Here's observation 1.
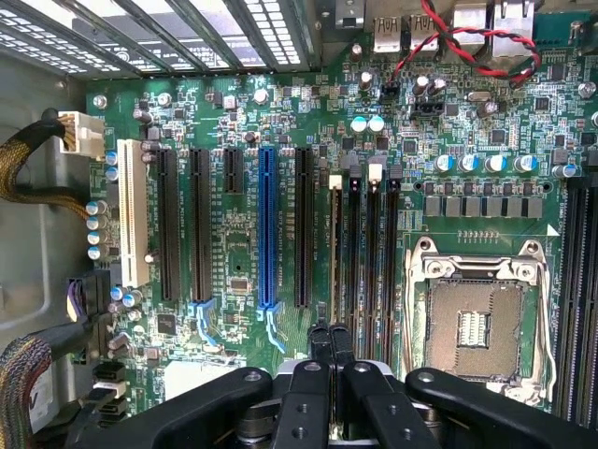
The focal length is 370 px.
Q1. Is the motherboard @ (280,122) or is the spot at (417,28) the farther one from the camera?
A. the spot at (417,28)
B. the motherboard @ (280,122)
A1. B

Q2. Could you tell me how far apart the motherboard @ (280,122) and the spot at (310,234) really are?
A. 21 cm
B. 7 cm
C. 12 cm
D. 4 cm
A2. B

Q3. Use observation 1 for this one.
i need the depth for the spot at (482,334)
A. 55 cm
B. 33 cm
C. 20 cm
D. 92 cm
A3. C

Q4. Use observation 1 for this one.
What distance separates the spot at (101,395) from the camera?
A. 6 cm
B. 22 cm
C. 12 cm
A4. B

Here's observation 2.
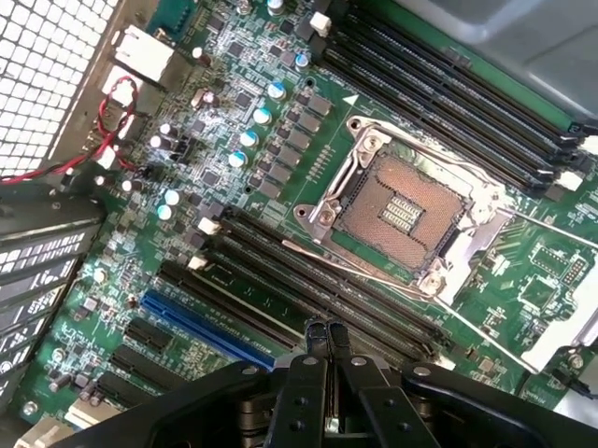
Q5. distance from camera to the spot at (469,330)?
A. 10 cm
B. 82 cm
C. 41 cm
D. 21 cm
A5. D

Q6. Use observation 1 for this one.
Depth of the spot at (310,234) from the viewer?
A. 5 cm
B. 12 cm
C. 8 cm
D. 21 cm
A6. D

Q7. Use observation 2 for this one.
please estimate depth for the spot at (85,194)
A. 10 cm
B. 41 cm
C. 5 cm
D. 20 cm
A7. D

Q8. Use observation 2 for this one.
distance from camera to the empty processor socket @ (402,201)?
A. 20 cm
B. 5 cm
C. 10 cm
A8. A

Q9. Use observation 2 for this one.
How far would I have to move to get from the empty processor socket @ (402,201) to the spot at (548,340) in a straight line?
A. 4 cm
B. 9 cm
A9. B

